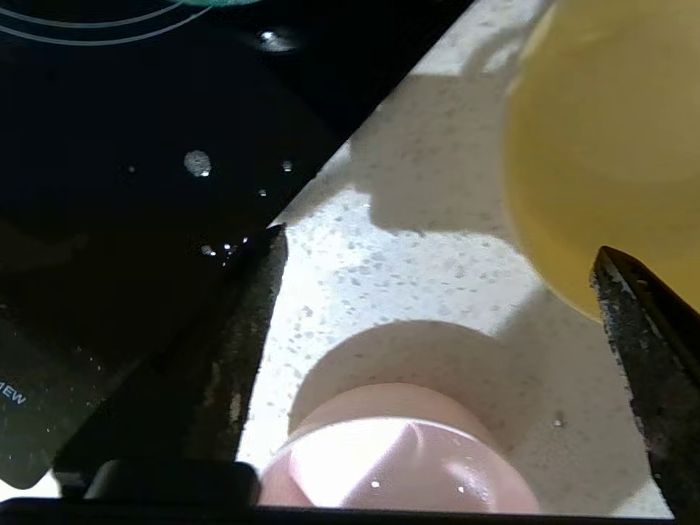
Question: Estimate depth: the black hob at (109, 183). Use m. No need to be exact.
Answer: 0.19 metres or so.

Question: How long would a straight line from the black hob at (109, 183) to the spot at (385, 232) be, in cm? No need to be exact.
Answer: Close to 11 centimetres.

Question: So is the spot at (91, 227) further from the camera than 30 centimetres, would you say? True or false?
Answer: false

